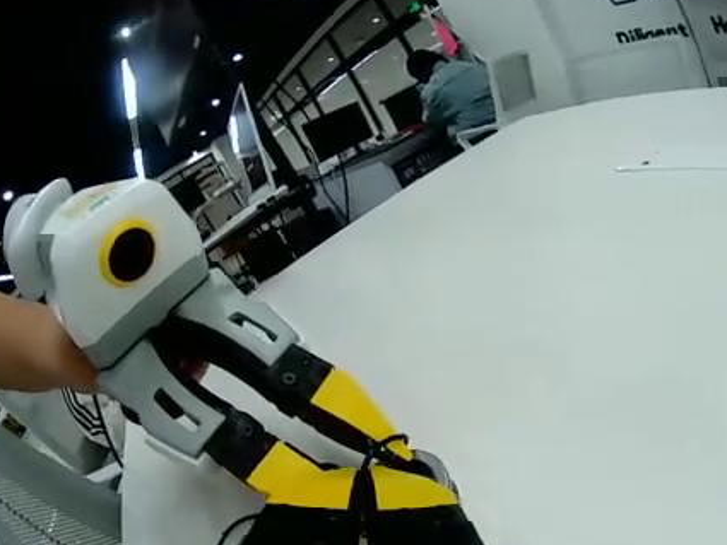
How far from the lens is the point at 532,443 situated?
12.8 centimetres

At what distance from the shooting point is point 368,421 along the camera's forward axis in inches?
5.30

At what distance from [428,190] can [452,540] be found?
0.61 m

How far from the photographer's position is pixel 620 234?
224 mm

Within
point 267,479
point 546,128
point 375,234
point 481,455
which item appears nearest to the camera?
point 267,479

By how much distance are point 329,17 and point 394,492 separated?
13.630 feet

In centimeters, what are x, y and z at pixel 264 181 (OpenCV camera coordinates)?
(-20.8, -19.5, 73.4)

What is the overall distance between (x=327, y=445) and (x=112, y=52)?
335.5 centimetres

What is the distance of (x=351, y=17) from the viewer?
10.256 feet

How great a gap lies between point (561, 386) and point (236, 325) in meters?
0.15

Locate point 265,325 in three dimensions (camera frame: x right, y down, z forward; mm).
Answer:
(-44, 24, 159)

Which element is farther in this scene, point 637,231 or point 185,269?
point 637,231

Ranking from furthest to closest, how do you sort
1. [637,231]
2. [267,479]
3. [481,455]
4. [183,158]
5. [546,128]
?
[183,158], [546,128], [637,231], [481,455], [267,479]

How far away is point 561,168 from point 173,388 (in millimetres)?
478

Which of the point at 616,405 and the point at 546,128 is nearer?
the point at 616,405

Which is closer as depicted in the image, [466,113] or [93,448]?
[93,448]

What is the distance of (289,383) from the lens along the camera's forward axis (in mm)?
139

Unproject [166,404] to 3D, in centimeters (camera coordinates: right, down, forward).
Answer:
(-8.1, 5.3, 12.6)

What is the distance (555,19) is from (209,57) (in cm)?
183.8

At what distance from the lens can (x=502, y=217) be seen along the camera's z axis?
35.9cm

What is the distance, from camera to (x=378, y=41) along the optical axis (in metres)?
3.14

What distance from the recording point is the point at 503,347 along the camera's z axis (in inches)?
7.53

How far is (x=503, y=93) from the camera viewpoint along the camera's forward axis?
1518 mm
